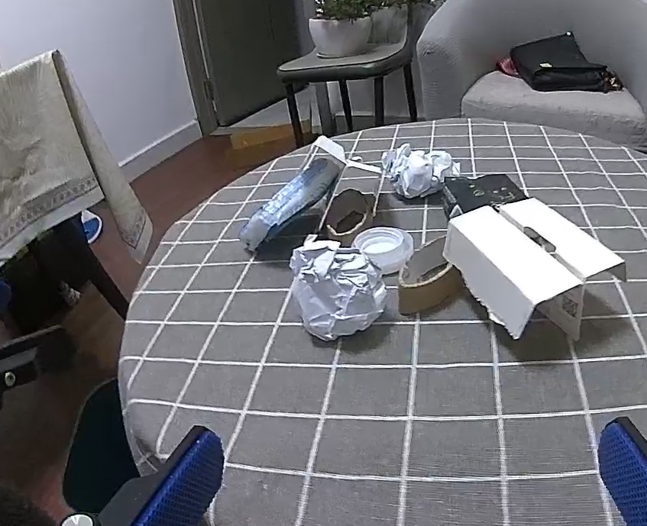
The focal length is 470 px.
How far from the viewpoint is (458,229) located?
0.238 m

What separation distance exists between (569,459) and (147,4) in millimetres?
2557

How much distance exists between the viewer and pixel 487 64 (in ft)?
4.311

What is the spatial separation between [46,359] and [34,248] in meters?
1.296

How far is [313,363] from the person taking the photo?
242mm

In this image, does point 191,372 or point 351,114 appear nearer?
point 191,372

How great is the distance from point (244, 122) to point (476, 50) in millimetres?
1672

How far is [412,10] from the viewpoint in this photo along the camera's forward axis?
1518 millimetres

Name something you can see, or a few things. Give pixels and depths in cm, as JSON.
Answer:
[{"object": "tape roll core", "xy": [428, 285], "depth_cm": 24.8}, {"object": "crumpled paper ball", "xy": [340, 292], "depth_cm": 23.4}, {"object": "white lid", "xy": [384, 246], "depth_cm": 29.4}, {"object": "white carton", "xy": [525, 272], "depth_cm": 20.4}, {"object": "round worktop", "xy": [487, 386], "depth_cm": 20.6}, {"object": "smaller paper wad", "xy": [418, 170], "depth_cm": 34.8}]

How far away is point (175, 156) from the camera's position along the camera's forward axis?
7.872 feet

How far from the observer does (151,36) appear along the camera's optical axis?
2.121 metres

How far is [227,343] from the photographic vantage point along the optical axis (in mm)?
269

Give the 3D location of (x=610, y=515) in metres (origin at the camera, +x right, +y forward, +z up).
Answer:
(0.106, 0.134, -0.097)

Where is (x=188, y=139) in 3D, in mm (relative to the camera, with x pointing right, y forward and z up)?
(-776, 2508, 690)

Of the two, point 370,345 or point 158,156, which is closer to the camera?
point 370,345

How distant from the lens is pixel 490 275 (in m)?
0.218

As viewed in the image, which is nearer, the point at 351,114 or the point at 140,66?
the point at 351,114

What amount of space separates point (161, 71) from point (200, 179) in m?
0.761
